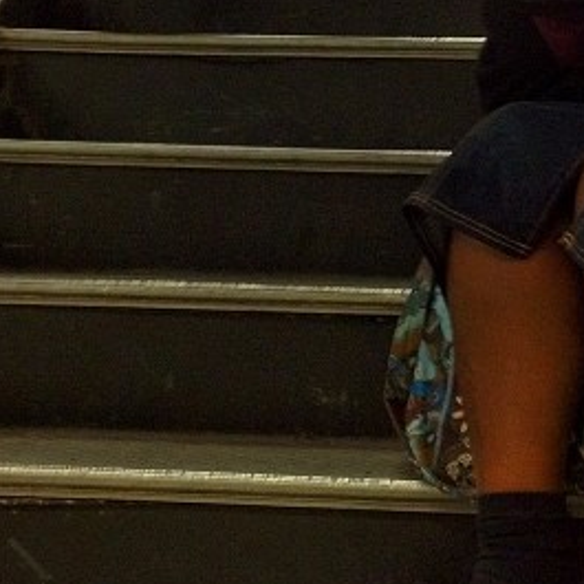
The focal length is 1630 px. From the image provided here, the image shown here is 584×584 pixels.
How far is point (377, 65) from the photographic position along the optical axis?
84.6 inches

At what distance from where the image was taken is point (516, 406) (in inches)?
53.0

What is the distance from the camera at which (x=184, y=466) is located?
62.4 inches

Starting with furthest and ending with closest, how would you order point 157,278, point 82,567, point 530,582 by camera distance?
point 157,278, point 82,567, point 530,582

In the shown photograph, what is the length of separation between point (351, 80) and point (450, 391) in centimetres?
79

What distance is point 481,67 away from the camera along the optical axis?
59.6 inches

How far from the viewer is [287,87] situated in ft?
7.15

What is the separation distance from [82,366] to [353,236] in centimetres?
37

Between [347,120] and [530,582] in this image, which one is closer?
[530,582]

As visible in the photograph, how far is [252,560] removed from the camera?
5.06 ft

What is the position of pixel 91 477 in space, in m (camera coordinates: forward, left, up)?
(1.56, 0.18, -0.17)

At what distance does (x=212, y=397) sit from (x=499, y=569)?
530 millimetres

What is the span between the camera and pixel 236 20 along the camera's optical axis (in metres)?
2.39

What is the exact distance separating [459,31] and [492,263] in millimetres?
1073

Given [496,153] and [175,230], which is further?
[175,230]

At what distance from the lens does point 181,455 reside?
5.39 ft

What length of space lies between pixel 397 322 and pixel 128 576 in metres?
0.38

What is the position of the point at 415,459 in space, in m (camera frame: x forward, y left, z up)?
(1.50, -0.11, -0.15)

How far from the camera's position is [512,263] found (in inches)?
52.7

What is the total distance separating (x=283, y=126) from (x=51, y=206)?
34 cm

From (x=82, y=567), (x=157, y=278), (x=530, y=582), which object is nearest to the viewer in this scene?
(x=530, y=582)

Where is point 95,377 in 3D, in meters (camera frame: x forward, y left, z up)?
(1.81, 0.21, -0.09)

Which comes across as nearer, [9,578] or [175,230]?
[9,578]
